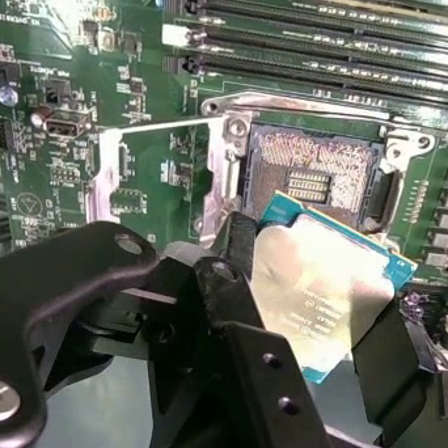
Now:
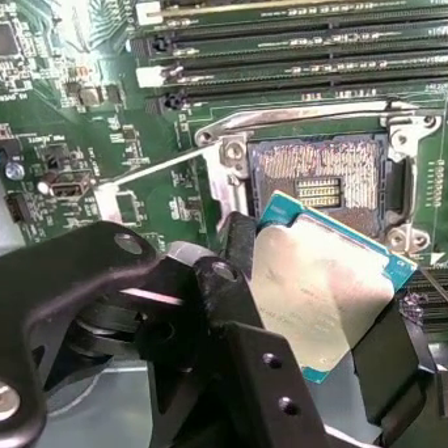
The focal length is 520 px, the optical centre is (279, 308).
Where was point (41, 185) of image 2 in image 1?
[35, 117]
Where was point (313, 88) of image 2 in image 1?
[326, 85]
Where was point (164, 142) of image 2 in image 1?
[170, 102]
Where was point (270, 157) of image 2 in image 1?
[270, 142]
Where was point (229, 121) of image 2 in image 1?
[239, 98]
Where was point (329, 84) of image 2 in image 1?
[341, 85]
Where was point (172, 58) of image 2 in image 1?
[198, 22]
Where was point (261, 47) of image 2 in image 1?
[285, 35]
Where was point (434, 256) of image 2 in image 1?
hidden
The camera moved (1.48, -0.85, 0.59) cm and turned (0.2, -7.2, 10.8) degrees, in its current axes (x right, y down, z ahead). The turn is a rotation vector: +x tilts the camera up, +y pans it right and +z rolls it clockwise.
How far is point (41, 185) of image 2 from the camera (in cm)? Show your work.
Match in image 1: (35, 117)
Lens distortion: small
Without the rotation = (35, 117) rotated by (-0.2, 7.2, -10.8) degrees = (82, 169)
Disparity in x = 82 − 41 = 41 px
Pixels from centre = 82 − 279 = -197 px
Depth = (focal length × move right − pixels from centre × move ahead) ÷ disparity = (520 × 1.48 − (-197) × 0.59) ÷ 41 = (769.6 − (-116.23)) ÷ 41 = 885.83 ÷ 41 = 21.6 cm
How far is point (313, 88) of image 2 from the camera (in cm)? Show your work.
Match in image 1: (326, 85)
Lens distortion: small
Without the rotation = (326, 85) rotated by (-0.2, 7.2, -10.8) degrees = (349, 73)
Disparity in x = 349 − 313 = 36 px
Pixels from centre = 349 − 279 = 70 px
Depth = (focal length × move right − pixels from centre × move ahead) ÷ disparity = (520 × 1.48 − 70 × 0.59) ÷ 36 = (769.6 − 41.3) ÷ 36 = 728.3 ÷ 36 = 20.2 cm
